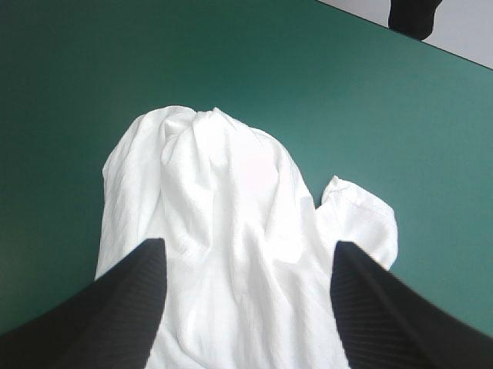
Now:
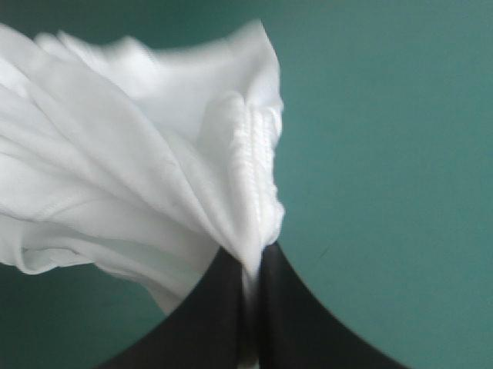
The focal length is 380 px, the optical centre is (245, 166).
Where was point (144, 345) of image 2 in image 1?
on the gripper
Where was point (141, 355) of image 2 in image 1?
on the gripper
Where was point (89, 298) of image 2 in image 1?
out of view
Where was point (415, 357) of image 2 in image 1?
out of view
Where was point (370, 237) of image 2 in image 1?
out of view
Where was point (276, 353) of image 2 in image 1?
on the gripper
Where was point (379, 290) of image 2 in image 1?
out of view
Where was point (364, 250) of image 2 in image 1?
out of view
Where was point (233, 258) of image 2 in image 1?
on the gripper
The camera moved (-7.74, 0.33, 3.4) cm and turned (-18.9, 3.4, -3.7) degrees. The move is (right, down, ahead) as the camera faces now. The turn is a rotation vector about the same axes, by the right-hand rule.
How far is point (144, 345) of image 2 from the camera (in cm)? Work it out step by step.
In image 1: it moves with the camera, so can't triangulate
Depth ≈ 6.5 cm
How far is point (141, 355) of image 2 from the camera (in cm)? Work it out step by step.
In image 1: it moves with the camera, so can't triangulate
Depth ≈ 6.2 cm
